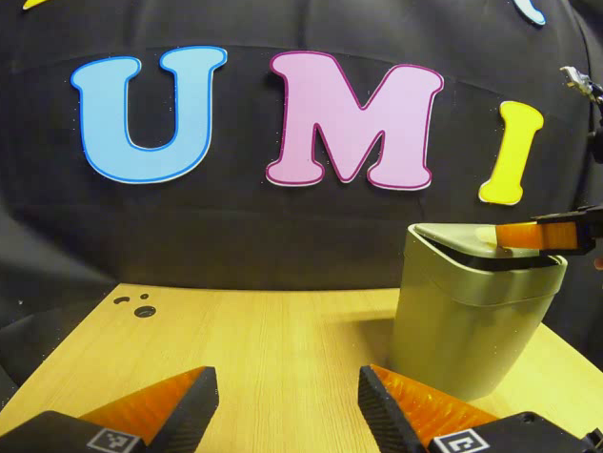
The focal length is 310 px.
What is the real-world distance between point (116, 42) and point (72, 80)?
0.400 ft

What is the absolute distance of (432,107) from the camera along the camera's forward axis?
22.03 inches

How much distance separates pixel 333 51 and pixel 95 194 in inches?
22.67

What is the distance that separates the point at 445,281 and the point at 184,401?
31.8cm

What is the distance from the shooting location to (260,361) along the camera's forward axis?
1.605 ft

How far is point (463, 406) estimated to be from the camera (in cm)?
9.2

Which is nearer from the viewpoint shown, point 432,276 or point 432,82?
point 432,276

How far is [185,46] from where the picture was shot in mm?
446

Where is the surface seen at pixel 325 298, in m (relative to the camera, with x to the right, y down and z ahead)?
(0.060, 0.201, 0.736)

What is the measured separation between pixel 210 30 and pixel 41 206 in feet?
1.81

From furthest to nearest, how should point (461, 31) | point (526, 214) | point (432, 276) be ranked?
point (526, 214), point (461, 31), point (432, 276)

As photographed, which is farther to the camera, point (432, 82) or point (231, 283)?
point (231, 283)

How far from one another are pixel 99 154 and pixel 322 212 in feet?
1.56

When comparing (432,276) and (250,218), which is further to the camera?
(250,218)

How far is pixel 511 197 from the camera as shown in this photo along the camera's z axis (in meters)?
0.64

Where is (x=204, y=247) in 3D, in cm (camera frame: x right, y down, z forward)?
(-21.3, 5.1, 64.1)

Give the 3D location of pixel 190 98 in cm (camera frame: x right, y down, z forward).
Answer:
(-19.9, -26.7, 48.5)

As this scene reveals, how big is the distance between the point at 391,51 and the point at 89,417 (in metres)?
0.71

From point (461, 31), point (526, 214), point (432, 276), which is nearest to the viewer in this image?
point (432, 276)

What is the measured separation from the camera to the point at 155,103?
476 mm

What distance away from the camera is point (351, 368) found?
1.576ft

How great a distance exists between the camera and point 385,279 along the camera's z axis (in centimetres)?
70.8

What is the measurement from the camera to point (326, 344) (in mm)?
549
